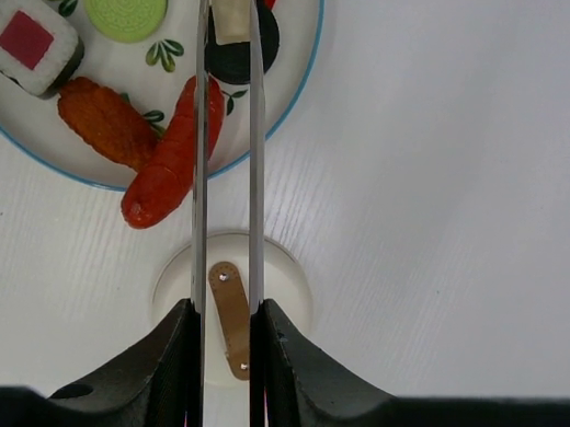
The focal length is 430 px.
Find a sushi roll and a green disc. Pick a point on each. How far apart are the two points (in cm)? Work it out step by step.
Sushi roll: pixel (21, 36), depth ≈ 21.2 cm
Green disc: pixel (125, 9), depth ≈ 23.5 cm
Gap across the image ≈ 5.3 cm
Depth gap = 23.5 - 21.2 = 2.3 cm
Distance = √(gap across the image² + depth gap²) = √(5.3² + 2.3²) = 5.8 cm
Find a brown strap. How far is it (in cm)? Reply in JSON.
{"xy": [226, 279], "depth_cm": 26.4}
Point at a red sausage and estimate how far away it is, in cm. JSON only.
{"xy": [162, 184], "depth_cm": 22.4}
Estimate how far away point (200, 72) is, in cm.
23.3
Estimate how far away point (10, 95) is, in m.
0.24
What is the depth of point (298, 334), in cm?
11.3
